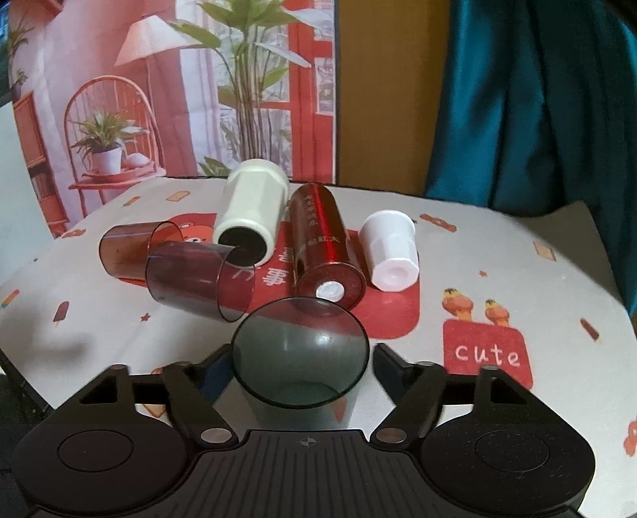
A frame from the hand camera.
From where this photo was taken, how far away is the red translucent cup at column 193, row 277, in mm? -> roughly 245 mm
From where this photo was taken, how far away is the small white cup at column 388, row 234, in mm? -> roughly 287 mm
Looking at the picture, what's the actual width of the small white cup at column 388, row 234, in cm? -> roughly 5.2 cm
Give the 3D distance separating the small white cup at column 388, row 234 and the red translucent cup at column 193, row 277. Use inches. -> roughly 7.4 in
